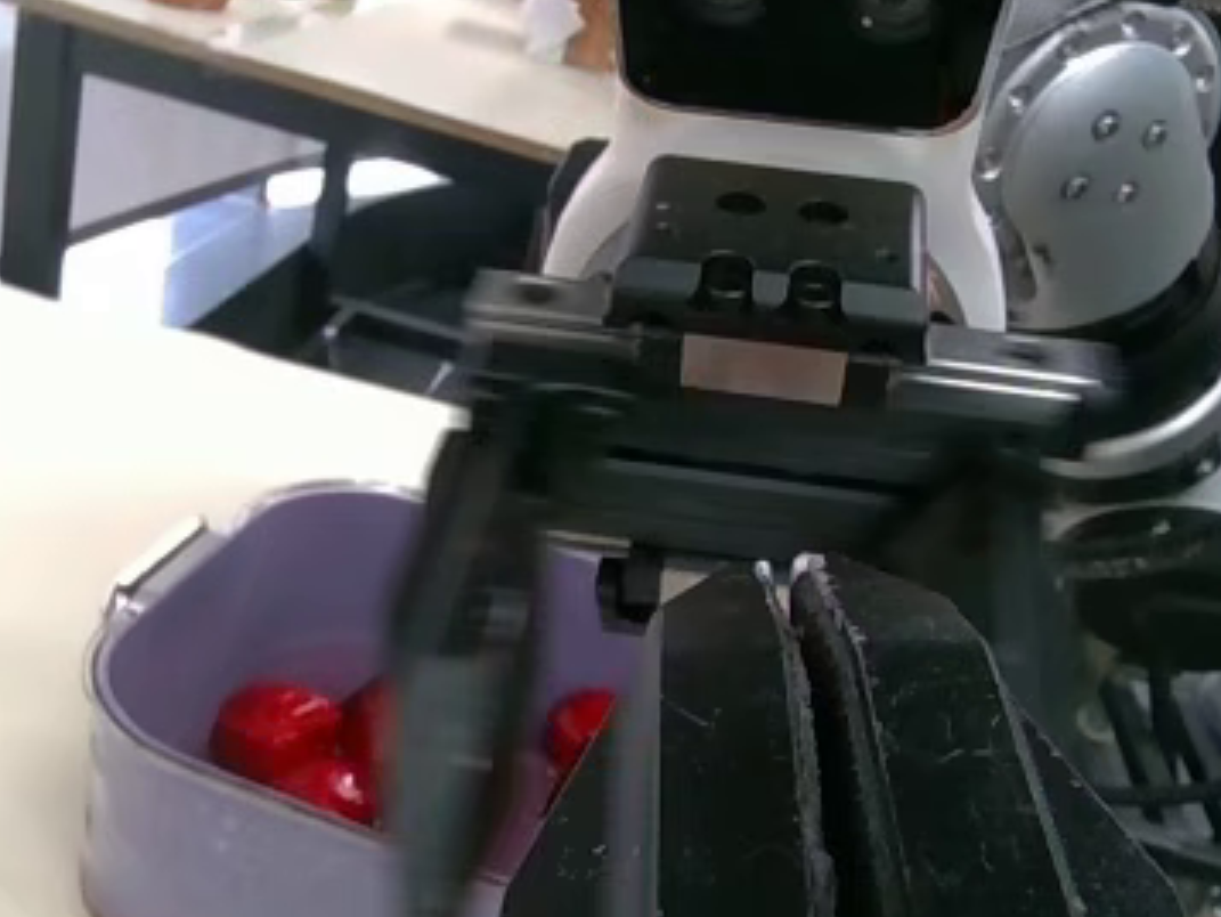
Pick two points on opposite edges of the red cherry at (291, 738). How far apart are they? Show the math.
Real span: about 3.1 cm
Edges: (221, 715), (331, 752)
Apparent span = sqrt((331 - 221)^2 + (752 - 715)^2) = 116 px
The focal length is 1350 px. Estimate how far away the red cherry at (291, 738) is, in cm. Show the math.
Depth = focal length * real span / apparent span = 1350 * 3.1 / 116 = 36.1 cm
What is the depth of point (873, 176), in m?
0.162
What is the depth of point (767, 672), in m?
0.075
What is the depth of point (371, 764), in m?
0.359
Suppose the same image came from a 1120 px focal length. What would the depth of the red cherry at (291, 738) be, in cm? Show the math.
Depth = focal length * real span / apparent span = 1120 * 3.1 / 116 = 29.9 cm
